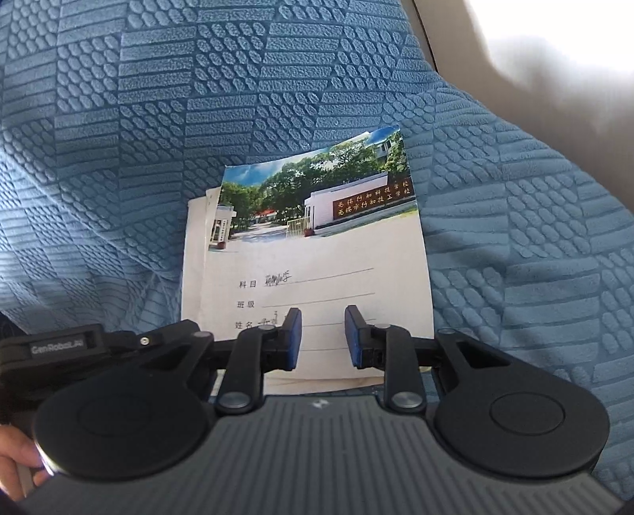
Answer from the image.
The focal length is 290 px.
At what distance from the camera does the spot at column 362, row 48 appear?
21.2 centimetres
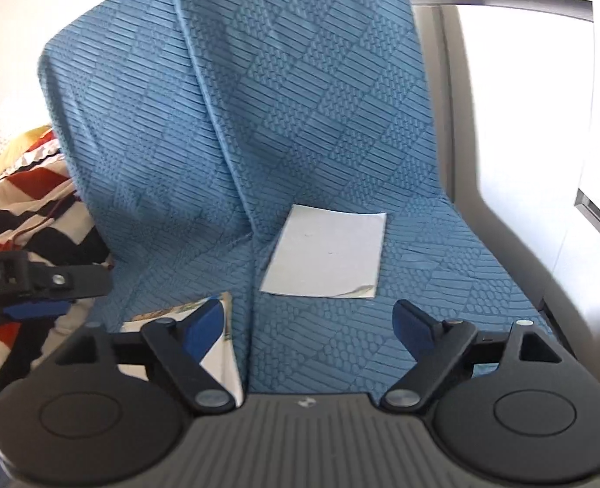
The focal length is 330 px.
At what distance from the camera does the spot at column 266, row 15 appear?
39.4 centimetres
